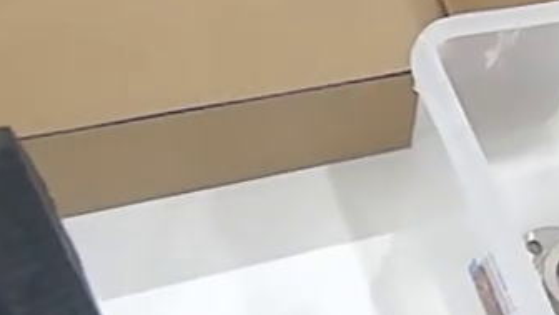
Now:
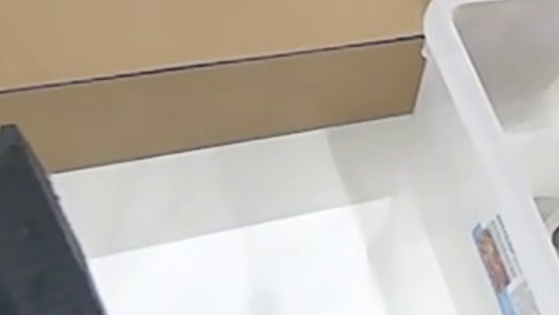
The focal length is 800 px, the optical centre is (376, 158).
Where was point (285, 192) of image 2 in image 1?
[287, 230]
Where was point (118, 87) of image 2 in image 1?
[113, 133]
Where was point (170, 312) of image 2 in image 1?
out of view
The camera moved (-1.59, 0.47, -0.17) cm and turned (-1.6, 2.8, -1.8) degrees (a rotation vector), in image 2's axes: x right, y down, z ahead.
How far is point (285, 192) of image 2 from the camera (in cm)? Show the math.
Same point in image 1: (287, 230)
Lens distortion: small
Without the rotation = (287, 230) rotated by (1.6, -2.8, 1.8) degrees = (246, 204)
Parallax in x = 246 - 285 = -39 px
Pixels from centre = 246 - 376 = -130 px
Depth = (focal length · move right - pixels from centre · move ahead) / parallax = (800 · (-1.59) - (-130) · (-0.17)) / (-39) = (-1272 - 22.1) / (-39) = -1294.1 / (-39) = 33.2 cm
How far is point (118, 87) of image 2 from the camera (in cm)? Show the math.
Same point in image 1: (113, 133)
Lens distortion: small
Without the rotation = (113, 133) rotated by (1.6, -2.8, 1.8) degrees = (70, 101)
Parallax in x = 70 - 118 = -48 px
Pixels from centre = 70 - 376 = -306 px
Depth = (focal length · move right - pixels from centre · move ahead) / parallax = (800 · (-1.59) - (-306) · (-0.17)) / (-48) = (-1272 - 52.02) / (-48) = -1324.02 / (-48) = 27.6 cm
